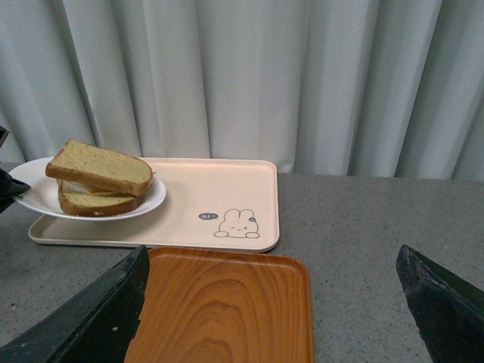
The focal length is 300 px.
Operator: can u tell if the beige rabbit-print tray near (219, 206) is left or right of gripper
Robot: That's left.
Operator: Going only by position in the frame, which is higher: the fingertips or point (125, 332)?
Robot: In the frame, the fingertips appear higher than point (125, 332).
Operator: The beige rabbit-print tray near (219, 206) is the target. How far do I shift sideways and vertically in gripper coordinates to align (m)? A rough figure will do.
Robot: It's 0.05 m left and 0.22 m down.
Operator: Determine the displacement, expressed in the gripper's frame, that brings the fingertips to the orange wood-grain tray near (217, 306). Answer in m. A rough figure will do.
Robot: The gripper should go 0.04 m left, 0.22 m down and 0.15 m forward.
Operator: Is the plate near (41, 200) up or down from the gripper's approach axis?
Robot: In the gripper frame, the vertical direction toward the plate near (41, 200) is down.
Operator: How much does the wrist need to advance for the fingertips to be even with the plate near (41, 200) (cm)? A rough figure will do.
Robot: That'd be 29 cm.
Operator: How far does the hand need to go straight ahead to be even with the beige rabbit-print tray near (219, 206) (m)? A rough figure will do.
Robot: Around 0.36 m forward.
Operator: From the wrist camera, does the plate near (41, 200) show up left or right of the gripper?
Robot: Left, judging by the image.
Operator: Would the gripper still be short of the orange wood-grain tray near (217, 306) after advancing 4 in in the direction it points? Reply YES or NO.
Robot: YES
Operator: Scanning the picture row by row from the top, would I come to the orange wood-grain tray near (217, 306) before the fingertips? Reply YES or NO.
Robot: NO.
